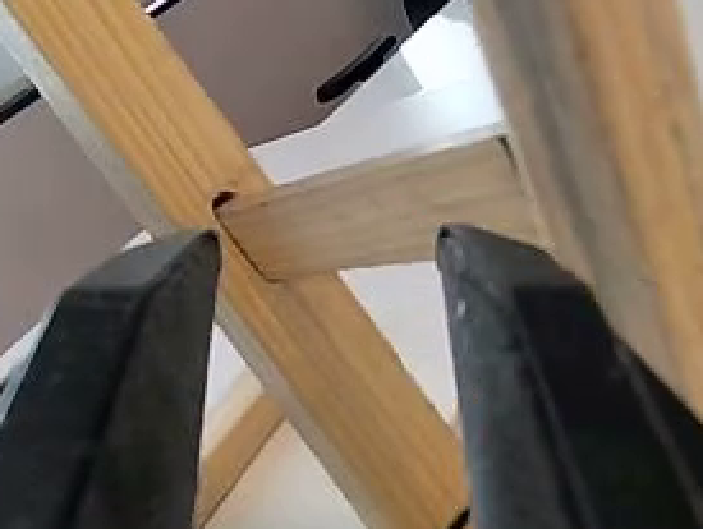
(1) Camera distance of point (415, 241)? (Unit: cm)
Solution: 17.2cm
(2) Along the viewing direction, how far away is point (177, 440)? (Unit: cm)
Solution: 8.4cm
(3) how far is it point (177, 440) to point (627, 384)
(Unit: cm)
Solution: 4.6cm
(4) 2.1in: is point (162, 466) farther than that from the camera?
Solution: Yep
